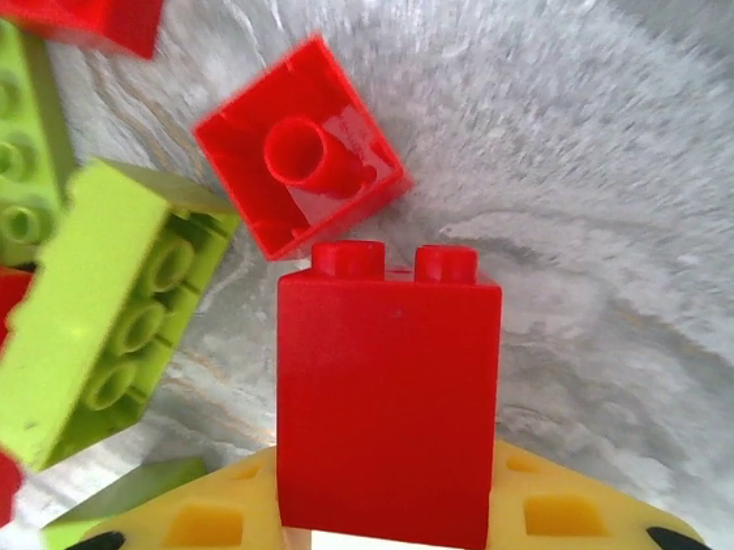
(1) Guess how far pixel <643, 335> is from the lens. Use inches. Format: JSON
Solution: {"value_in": 4.2}
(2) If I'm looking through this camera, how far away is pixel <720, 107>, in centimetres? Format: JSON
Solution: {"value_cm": 10.2}
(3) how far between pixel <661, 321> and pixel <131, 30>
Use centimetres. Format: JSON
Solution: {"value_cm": 13.6}
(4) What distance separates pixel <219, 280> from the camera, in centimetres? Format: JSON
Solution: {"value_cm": 12.8}
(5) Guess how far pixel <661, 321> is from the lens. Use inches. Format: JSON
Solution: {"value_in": 4.2}
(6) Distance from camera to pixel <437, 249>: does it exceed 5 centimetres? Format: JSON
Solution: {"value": true}
